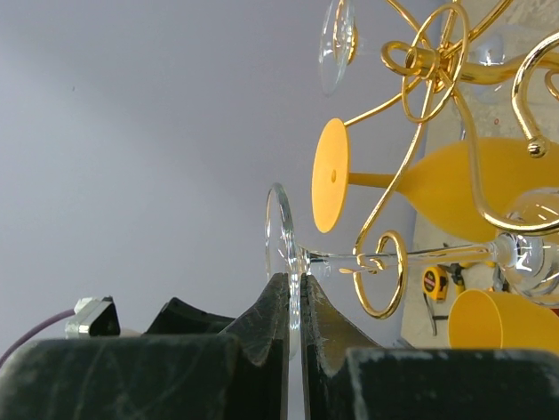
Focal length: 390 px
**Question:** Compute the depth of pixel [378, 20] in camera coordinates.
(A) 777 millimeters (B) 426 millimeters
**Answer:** A

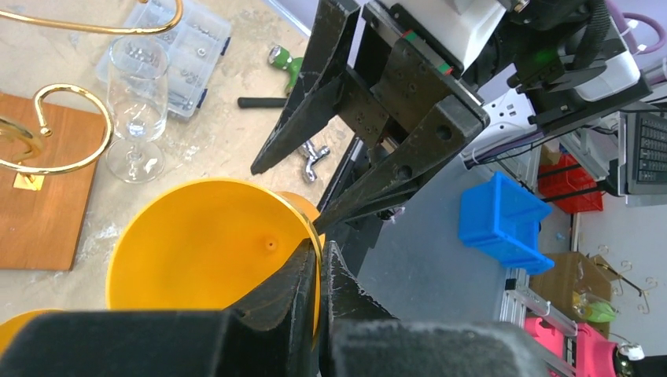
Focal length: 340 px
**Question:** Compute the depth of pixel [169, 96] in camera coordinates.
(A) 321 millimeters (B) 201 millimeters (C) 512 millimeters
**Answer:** C

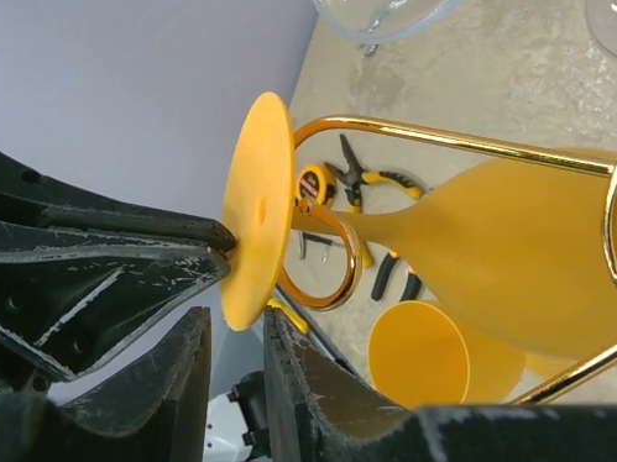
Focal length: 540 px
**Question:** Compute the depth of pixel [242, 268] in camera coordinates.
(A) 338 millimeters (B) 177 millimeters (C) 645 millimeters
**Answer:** B

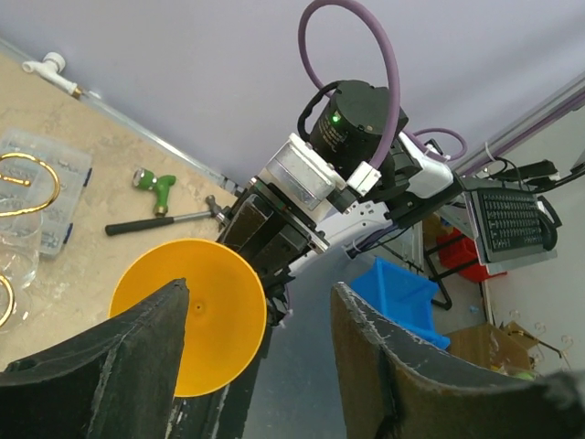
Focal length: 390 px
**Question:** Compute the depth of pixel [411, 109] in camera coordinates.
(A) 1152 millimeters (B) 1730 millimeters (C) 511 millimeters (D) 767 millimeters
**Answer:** D

